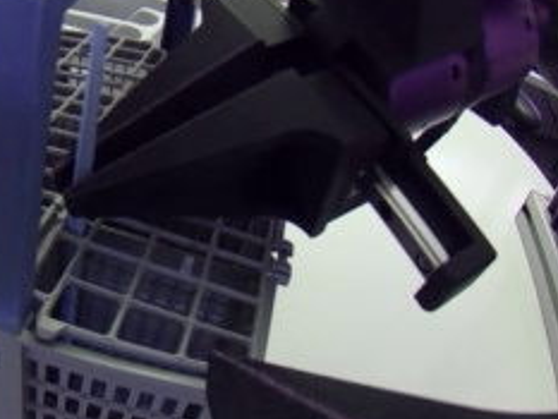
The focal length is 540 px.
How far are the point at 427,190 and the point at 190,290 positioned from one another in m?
0.080

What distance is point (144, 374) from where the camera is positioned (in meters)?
0.139

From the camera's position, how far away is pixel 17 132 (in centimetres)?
10.3

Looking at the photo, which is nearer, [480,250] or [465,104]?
[480,250]

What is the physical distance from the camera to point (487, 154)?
27.12 inches

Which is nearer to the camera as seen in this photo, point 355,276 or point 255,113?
point 255,113

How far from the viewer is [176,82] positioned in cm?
15.7

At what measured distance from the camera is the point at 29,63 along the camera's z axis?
0.313ft

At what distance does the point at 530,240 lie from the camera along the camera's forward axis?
514 millimetres

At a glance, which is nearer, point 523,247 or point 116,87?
point 116,87

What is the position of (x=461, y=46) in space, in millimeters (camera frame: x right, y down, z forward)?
(66, -54, 175)

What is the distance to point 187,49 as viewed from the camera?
0.537ft

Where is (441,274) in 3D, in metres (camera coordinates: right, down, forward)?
(0.047, 0.017, 0.150)

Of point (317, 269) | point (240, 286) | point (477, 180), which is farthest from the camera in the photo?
point (477, 180)

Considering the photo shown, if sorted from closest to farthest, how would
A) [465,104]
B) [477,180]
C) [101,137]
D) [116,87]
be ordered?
[101,137] → [465,104] → [116,87] → [477,180]

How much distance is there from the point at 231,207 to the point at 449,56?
0.094 meters

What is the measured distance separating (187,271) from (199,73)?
6.3cm

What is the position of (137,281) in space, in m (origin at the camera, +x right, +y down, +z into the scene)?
(-0.043, 0.022, 0.161)

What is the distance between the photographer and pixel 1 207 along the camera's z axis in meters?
0.112

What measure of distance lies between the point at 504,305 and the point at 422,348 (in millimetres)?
120

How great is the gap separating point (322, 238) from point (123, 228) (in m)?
0.256

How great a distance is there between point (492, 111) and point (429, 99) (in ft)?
0.247

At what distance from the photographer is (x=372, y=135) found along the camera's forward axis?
0.516 ft
